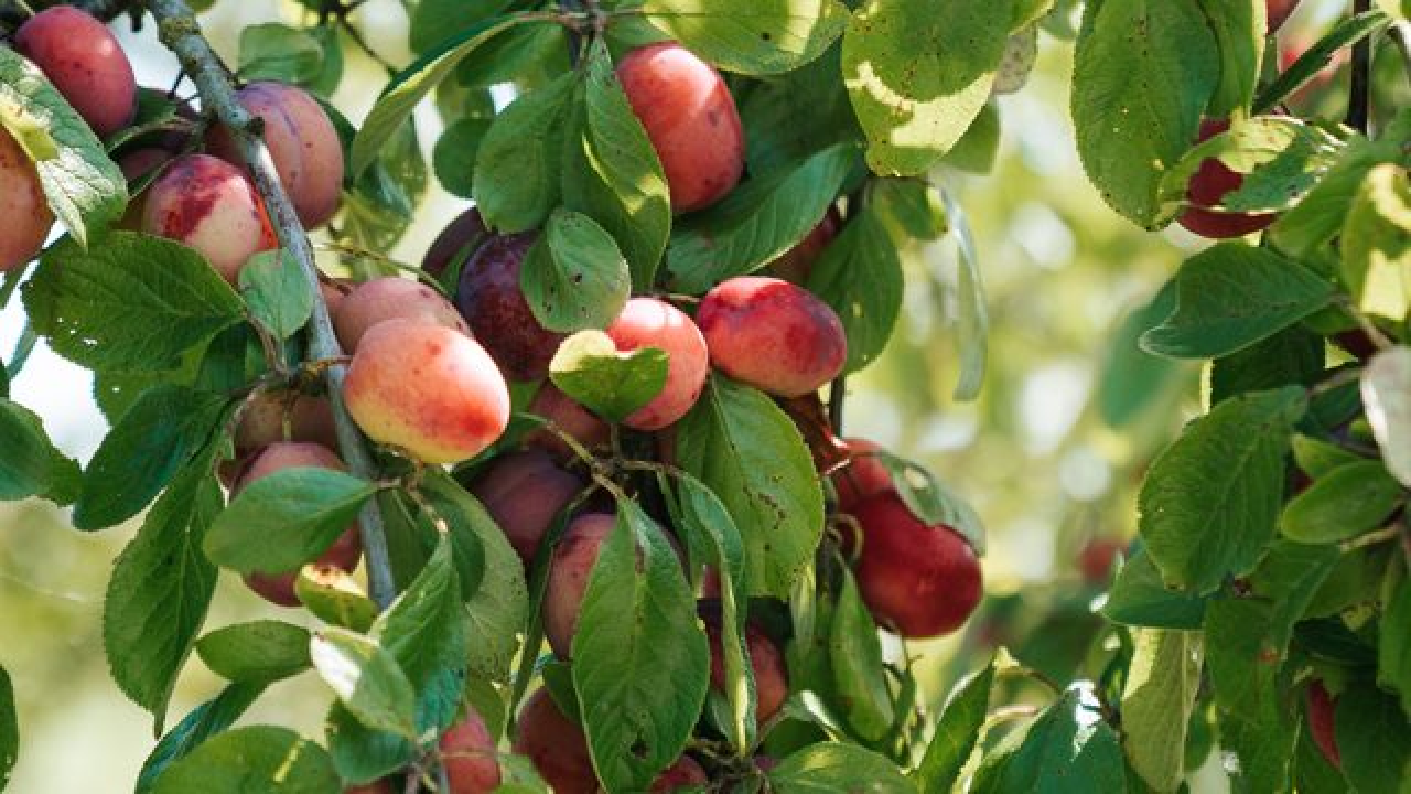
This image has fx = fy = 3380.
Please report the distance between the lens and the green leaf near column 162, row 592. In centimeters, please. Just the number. 85.6
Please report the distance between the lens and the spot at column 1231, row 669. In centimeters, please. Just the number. 84.6
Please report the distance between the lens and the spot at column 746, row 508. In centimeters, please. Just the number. 92.0
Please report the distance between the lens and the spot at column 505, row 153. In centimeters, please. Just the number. 93.7
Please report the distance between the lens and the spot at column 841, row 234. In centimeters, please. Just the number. 106.5
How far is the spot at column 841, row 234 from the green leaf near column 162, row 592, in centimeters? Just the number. 29.4
